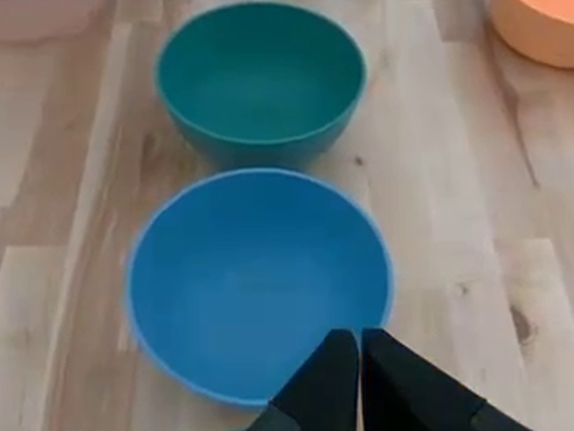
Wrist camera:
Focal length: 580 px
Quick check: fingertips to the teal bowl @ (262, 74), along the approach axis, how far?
40.5 centimetres
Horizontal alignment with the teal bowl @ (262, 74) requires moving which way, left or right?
left
